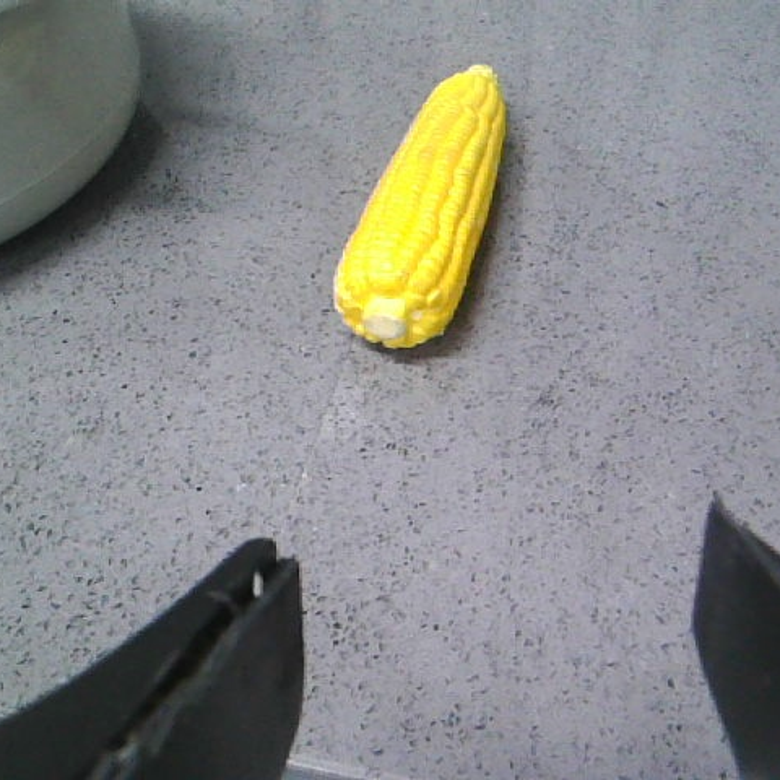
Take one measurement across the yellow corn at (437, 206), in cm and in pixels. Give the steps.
Physical span ≈ 4.7 cm
Opposite edges: (378, 184), (483, 224)
Span in the image = √((483 − 378)² + (224 − 184)²) = 112 px
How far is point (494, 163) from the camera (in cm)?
36.8
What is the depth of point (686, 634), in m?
0.263
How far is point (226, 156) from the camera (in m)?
0.410
